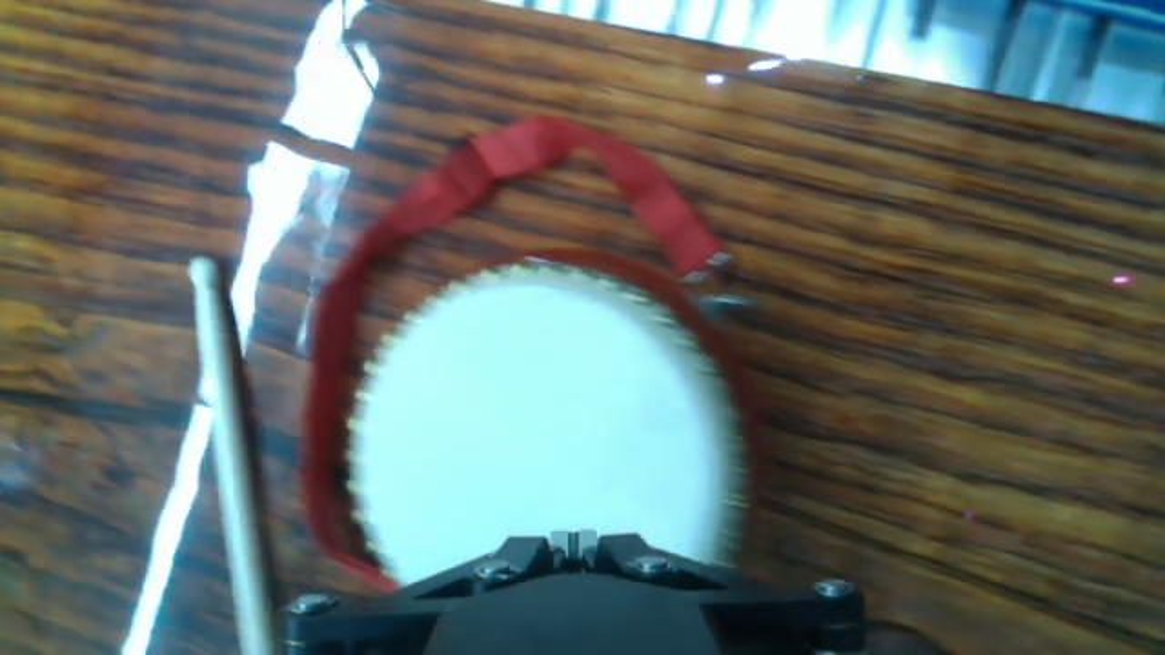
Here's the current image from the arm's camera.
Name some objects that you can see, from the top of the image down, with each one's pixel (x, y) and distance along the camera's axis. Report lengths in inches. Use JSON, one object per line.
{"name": "wooden drumstick", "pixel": [215, 335], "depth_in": 18.6}
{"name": "white drum", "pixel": [530, 397], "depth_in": 13.0}

